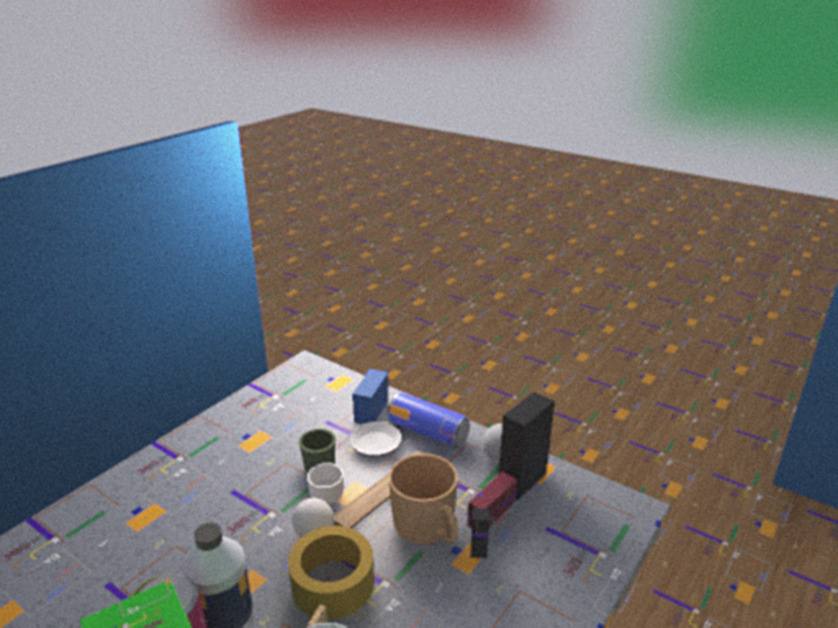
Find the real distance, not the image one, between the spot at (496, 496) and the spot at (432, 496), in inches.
~4.0 inches
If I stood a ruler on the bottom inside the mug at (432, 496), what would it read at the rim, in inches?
~3.2 inches
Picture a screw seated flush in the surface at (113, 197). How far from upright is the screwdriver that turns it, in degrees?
~90°
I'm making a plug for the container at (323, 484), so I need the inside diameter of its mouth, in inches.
~1.9 inches
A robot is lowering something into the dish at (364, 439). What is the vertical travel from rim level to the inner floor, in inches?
~0.5 inches
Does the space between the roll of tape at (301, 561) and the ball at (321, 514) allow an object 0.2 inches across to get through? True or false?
True
